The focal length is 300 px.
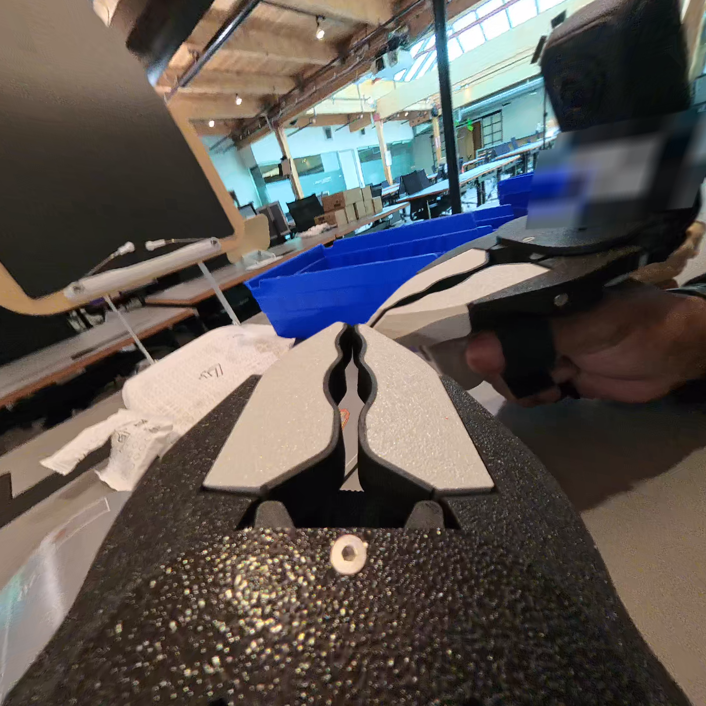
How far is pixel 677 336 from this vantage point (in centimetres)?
14.8

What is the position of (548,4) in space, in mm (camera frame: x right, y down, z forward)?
(2910, -5172, 4402)

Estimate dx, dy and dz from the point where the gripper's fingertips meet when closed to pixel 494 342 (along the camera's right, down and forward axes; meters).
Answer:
(0.070, 0.006, 0.002)

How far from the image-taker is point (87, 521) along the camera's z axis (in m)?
0.19

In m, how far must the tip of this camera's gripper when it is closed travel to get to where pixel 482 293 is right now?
0.06

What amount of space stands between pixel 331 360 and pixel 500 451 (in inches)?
2.22

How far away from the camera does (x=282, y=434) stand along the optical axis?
7.4 centimetres

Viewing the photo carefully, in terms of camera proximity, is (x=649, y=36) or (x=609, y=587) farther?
(x=649, y=36)

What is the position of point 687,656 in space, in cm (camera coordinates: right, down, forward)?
(12.0, 10.9, 10.7)

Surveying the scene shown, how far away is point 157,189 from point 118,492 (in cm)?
43.9

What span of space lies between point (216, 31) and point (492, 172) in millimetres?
4481

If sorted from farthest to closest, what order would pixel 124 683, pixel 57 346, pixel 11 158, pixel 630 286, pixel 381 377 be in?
1. pixel 57 346
2. pixel 11 158
3. pixel 630 286
4. pixel 381 377
5. pixel 124 683

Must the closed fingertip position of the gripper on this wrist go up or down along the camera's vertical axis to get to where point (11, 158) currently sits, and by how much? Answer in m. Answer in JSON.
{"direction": "up", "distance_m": 0.225}

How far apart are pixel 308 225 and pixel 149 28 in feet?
6.54

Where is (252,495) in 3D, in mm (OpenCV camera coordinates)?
(-21, 30, 62)

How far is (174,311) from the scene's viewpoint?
163.1 cm

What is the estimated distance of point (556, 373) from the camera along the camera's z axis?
0.17 m

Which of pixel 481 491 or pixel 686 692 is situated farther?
pixel 686 692

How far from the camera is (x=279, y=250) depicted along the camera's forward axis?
2.37m

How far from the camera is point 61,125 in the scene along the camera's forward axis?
0.39 meters

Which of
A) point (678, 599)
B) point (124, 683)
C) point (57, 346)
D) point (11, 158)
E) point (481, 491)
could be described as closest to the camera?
point (124, 683)

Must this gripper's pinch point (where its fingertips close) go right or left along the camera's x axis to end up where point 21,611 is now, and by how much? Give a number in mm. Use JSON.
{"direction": "left", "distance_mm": 184}

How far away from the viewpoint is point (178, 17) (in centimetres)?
226.0

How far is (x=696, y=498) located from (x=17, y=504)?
1.718 ft

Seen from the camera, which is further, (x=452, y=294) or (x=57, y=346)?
(x=57, y=346)

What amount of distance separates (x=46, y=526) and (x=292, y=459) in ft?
1.09

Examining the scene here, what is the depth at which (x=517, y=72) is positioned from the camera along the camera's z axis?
497.3cm
